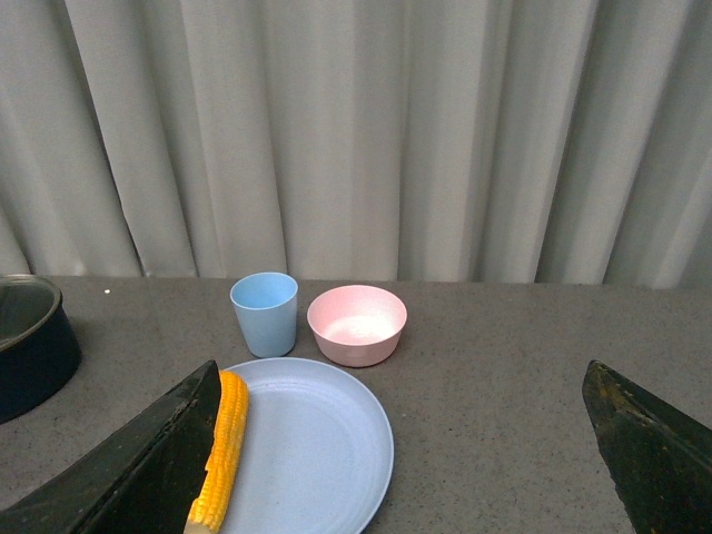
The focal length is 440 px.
Pixel (245,300) nearer to the lens than pixel (225,206)? -> Yes.
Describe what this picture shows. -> A gripper's dark jaws frame a grey tabletop holding dishes, a dark pot and a yellow corn cob, with a pale curtain behind.
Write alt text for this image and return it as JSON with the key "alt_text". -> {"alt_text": "Corn cob on a pale plate, with a blue cup, a pink bowl and a dark pot on a grey table in front of a curtain"}
The corn at (224,446) vs pixel (219,309), which is nearer the lens? -> The corn at (224,446).
How far do you reckon pixel (326,401) is from the corn at (224,446)? I need it in mm. -> 120 mm.
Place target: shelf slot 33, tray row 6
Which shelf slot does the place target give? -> The place target gives shelf slot 33.
Length of the straight line joining pixel (652,177) and pixel (302,177)? I need it in mm. -> 492 mm.
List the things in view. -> Corn, plate, blue cup, pink bowl, dark pot, table, curtain, gripper jaws
